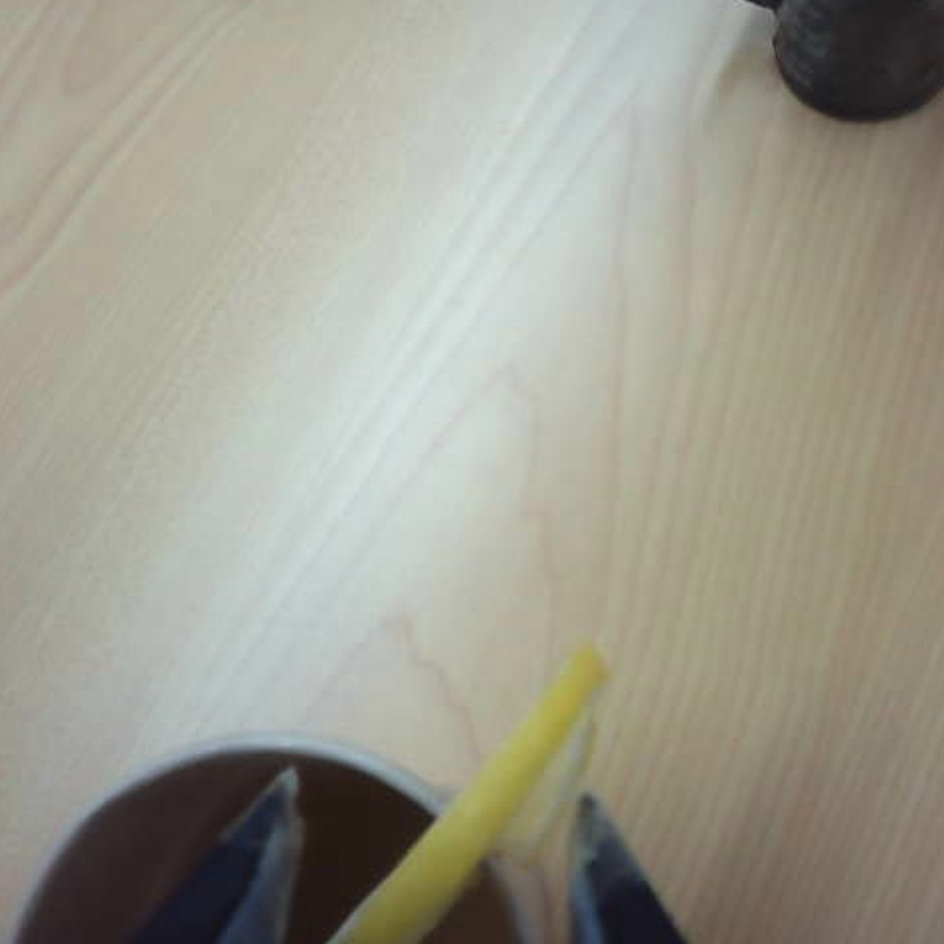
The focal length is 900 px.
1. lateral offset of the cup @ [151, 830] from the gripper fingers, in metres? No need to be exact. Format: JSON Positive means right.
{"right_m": -0.04}
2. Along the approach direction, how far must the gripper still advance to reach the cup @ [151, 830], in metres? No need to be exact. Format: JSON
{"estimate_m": 0.03}
